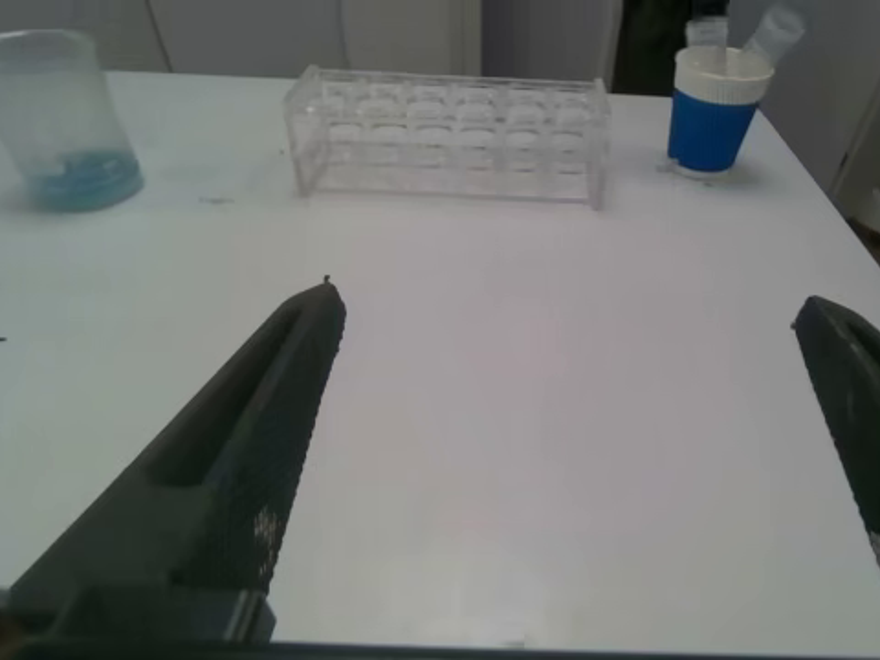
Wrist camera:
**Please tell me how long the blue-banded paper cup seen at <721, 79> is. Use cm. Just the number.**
10.3

